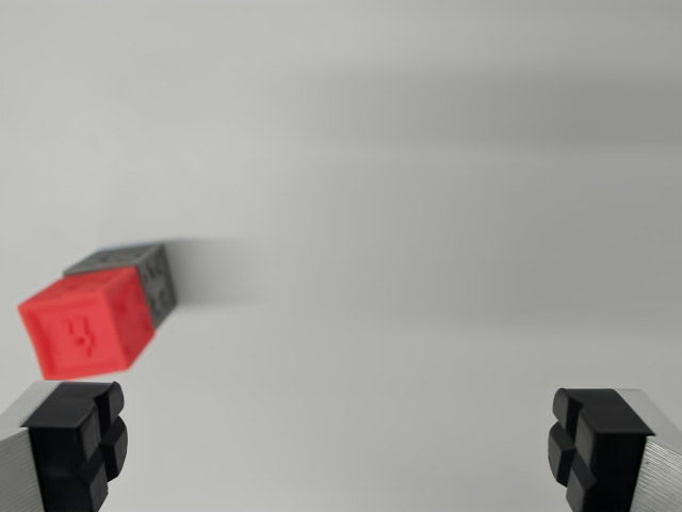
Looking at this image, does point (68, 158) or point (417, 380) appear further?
point (417, 380)

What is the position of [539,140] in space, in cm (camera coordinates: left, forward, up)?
(-14.4, 41.0, 8.9)

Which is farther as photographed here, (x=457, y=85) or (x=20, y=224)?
(x=20, y=224)

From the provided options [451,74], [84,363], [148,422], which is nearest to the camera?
[84,363]

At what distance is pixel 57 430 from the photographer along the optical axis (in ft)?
0.294

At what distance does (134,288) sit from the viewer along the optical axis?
37.1 centimetres

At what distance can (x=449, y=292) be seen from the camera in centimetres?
44.0

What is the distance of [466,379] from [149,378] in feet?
0.880

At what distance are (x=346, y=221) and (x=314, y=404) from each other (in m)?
0.163

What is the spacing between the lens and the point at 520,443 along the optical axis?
475mm

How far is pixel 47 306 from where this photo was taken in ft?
1.087

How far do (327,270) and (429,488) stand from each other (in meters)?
0.222

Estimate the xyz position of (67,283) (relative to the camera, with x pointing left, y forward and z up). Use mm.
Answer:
(190, 365, -17)

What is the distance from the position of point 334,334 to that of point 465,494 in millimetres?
193

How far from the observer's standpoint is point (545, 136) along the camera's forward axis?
0.409 m

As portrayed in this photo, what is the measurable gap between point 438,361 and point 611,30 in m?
0.282

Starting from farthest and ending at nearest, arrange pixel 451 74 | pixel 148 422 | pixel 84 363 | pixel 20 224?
pixel 148 422 > pixel 20 224 > pixel 451 74 > pixel 84 363

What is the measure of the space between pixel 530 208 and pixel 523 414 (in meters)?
0.179

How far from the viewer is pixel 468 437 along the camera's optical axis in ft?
1.554

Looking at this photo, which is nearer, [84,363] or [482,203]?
[84,363]

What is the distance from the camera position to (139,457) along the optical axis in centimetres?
47.9

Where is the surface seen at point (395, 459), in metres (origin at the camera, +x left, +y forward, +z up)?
(-0.041, 0.480, -0.178)

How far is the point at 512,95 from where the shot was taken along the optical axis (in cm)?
40.2
